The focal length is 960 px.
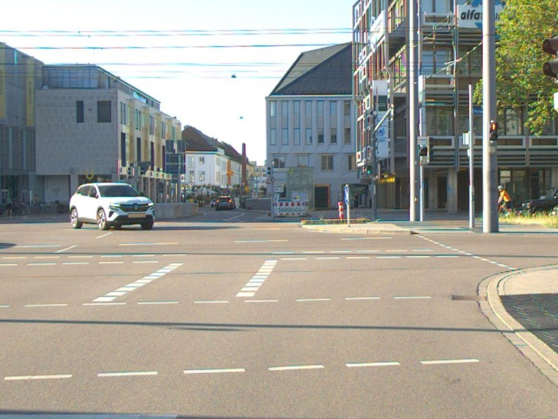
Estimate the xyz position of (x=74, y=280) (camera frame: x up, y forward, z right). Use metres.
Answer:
(-1.12, 16.33, -3.37)

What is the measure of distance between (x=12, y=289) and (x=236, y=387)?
324 inches

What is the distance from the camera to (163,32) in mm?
34048

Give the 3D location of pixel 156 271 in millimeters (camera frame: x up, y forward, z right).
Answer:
(-1083, 17963, -2240)

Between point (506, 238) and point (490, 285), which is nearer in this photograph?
point (490, 285)

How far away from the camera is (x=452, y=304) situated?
1251 centimetres

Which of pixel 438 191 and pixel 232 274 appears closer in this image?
pixel 232 274

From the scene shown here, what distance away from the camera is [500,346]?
9182mm

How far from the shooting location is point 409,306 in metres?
12.2

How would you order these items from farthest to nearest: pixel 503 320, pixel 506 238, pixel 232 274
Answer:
pixel 506 238 → pixel 232 274 → pixel 503 320

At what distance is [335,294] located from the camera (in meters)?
13.6

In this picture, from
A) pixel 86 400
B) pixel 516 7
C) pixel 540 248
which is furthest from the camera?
pixel 516 7

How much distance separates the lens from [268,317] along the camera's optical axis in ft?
37.1

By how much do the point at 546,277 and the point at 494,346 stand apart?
6.79m

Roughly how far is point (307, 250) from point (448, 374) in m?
15.3

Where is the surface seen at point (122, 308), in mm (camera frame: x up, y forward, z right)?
(-1179, 12285, -1954)

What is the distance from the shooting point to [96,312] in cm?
1196

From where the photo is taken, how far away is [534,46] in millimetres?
55561

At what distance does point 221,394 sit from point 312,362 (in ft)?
4.53

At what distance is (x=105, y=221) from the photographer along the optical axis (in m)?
34.0

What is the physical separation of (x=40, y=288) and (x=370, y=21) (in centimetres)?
6419

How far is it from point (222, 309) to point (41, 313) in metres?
2.17
